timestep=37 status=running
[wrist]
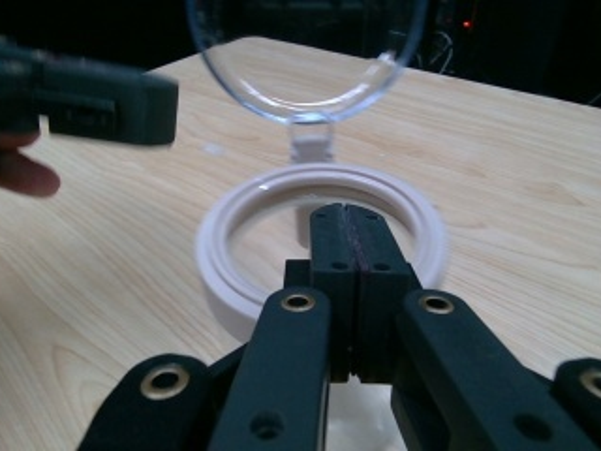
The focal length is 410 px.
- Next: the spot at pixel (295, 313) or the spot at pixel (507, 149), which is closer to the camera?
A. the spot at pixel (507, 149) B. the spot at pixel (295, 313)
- B.
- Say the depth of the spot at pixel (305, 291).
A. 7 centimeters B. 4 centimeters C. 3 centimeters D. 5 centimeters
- A.
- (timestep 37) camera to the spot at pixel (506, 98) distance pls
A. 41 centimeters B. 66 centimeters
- A.
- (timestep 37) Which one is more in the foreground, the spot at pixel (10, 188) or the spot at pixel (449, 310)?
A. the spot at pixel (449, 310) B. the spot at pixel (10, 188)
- A.
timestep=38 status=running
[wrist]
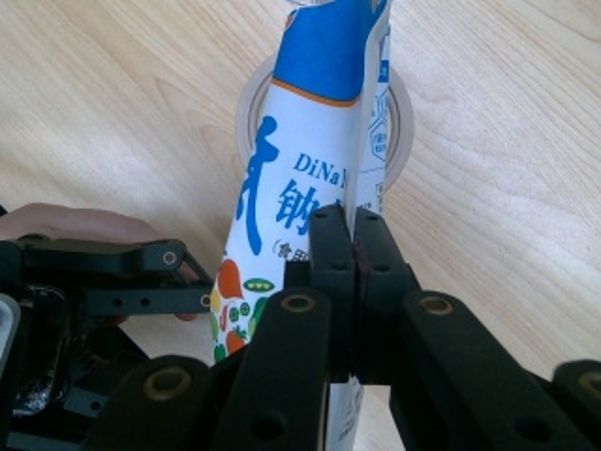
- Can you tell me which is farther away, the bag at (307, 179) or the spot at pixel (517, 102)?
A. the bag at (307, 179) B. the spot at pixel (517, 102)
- B.
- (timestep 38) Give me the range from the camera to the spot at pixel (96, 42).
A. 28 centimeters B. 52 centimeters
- A.
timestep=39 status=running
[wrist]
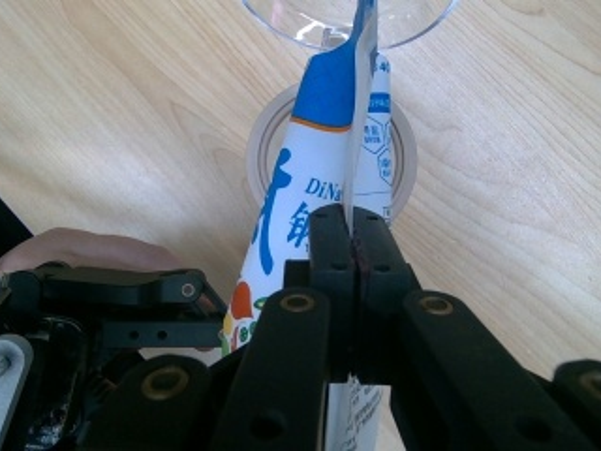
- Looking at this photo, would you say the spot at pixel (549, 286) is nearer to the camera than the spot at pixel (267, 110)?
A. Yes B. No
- B.
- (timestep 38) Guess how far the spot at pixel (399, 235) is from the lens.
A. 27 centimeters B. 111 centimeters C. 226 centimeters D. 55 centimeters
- A.
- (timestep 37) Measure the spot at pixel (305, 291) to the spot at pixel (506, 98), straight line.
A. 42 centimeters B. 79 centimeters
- A.
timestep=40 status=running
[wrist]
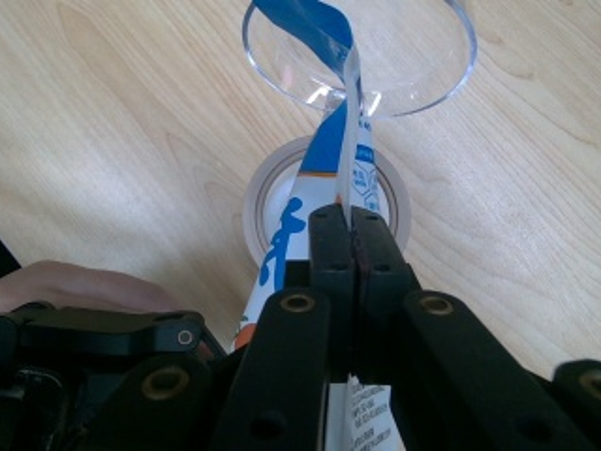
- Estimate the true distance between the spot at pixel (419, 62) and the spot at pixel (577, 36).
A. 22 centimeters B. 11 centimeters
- B.
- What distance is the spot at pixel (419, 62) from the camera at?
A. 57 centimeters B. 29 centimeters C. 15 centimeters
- B.
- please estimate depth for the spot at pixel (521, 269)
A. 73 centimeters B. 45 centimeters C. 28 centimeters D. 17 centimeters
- C.
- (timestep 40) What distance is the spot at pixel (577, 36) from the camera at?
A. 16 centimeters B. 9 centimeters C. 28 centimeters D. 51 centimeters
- C.
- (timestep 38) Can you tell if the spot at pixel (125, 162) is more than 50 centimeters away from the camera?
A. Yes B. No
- B.
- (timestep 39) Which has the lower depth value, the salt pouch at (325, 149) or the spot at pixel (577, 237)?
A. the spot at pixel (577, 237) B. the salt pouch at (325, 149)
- B.
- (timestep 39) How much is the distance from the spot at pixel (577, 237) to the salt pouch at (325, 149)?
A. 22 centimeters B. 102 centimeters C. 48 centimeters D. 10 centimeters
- A.
